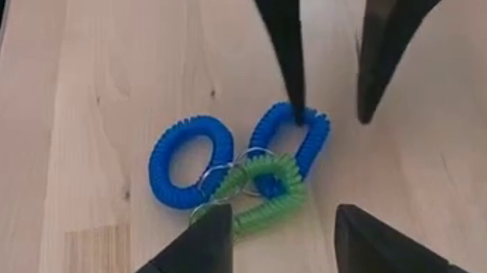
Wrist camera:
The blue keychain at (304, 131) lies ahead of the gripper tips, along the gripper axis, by 133 millimeters.
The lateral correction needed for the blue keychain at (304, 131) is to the right.
